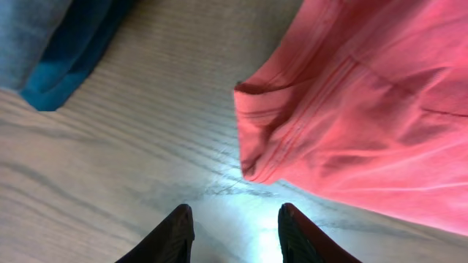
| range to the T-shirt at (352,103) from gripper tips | 10.2 centimeters |
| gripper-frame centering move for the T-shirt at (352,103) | right 7.2 centimeters and up 2.4 centimeters |
